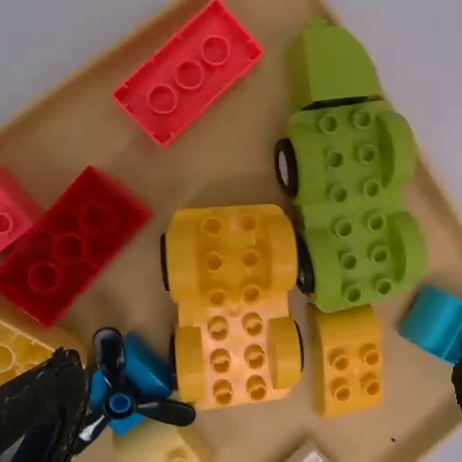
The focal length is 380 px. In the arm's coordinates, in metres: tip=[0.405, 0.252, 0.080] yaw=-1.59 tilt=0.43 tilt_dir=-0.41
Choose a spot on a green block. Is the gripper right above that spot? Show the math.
Green block: pixel (330, 64)
Where the gripper would land: (235, 300)
Offset right in the picture ≈ 0.041 m
Offset up in the picture ≈ 0.104 m
Picture right, in the arm's axes = (cos(yaw), sin(yaw)) = (cos(-1.59), sin(-1.59)) = (-0.019, -1.000)
Picture up, in the arm's axes = (-sin(yaw), cos(yaw)) = (1.000, -0.019)
Move = offset right × picture right + offset up × picture up = 0.041 × (-0.019, -1.000) + 0.104 × (1.000, -0.019) = (0.103, -0.043) m
Target = tip + move = (0.405, 0.252) + (0.103, -0.043) = (0.508, 0.209) m
Distance to move = √(0.103² + (-0.043)²) = 0.112 m
Lined up (within 0.02 m)? 0.112 ≥ 0.02, so no
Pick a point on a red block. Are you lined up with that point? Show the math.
Red block: pixel (213, 52)
Where the gripper would land: (235, 300)
Offset right in the picture ≈ -0.009 m
Offset up in the picture ≈ 0.112 m
Picture right, in the arm's axes = (cos(yaw), sin(yaw)) = (cos(-1.59), sin(-1.59)) = (-0.019, -1.000)
Picture up, in the arm's axes = (-sin(yaw), cos(yaw)) = (1.000, -0.019)
Move = offset right × picture right + offset up × picture up = -0.009 × (-0.019, -1.000) + 0.112 × (1.000, -0.019) = (0.112, 0.007) m
Target = tip + move = (0.405, 0.252) + (0.112, 0.007) = (0.517, 0.259) m
Distance to move = √(0.112² + 0.007²) = 0.112 m
Lined up (within 0.02 m)? 0.112 ≥ 0.02, so no
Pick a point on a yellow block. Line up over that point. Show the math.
Yellow block: pixel (346, 336)
Where the gripper would land: (235, 300)
Offset right in the picture ≈ 0.056 m
Offset up in the picture ≈ -0.023 m
Picture right, in the arm's axes = (cos(yaw), sin(yaw)) = (cos(-1.59), sin(-1.59)) = (-0.019, -1.000)
Picture up, in the arm's axes = (-sin(yaw), cos(yaw)) = (1.000, -0.019)
Move = offset right × picture right + offset up × picture up = 0.056 × (-0.019, -1.000) + (-0.023) × (1.000, -0.019) = (-0.024, -0.056) m
Target = tip + move = (0.405, 0.252) + (-0.024, -0.056) = (0.381, 0.196) m
Distance to move = √((-0.024)² + (-0.056)²) = 0.061 m
Lined up to begin with (within 0.02 m)? 0.061 ≥ 0.02, so no
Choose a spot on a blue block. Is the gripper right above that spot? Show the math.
Blue block: pixel (440, 321)
Where the gripper would land: (235, 300)
Offset right in the picture ≈ 0.109 m
Offset up in the picture ≈ -0.019 m
Picture right, in the arm's axes = (cos(yaw), sin(yaw)) = (cos(-1.59), sin(-1.59)) = (-0.019, -1.000)
Picture up, in the arm's axes = (-sin(yaw), cos(yaw)) = (1.000, -0.019)
Move = offset right × picture right + offset up × picture up = 0.109 × (-0.019, -1.000) + (-0.019) × (1.000, -0.019) = (-0.021, -0.109) m
Target = tip + move = (0.405, 0.252) + (-0.021, -0.109) = (0.384, 0.143) m
Distance to move = √((-0.021)² + (-0.109)²) = 0.111 m
Lined up (within 0.02 m)? 0.111 ≥ 0.02, so no
